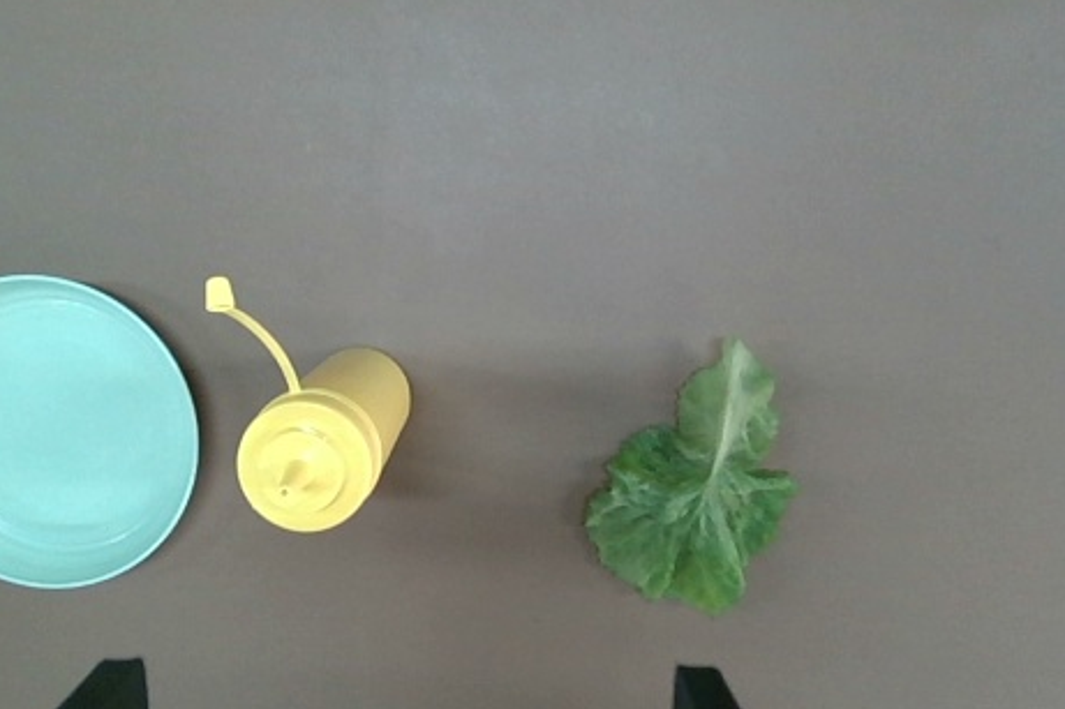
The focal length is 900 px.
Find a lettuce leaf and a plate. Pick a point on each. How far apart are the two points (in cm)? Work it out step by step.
Lettuce leaf: at (687, 509), depth ≈ 54.8 cm
Plate: at (40, 414), depth ≈ 56.4 cm
Difference across the image ≈ 41.0 cm
Depth difference = 56.4 − 54.8 = 1.6 cm
Distance = √(difference across the image² + depth difference²) = √(41.0² + 1.6²) = 41.0 cm
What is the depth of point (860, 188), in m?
0.530
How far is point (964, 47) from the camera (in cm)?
51.5
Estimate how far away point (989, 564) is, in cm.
56.2
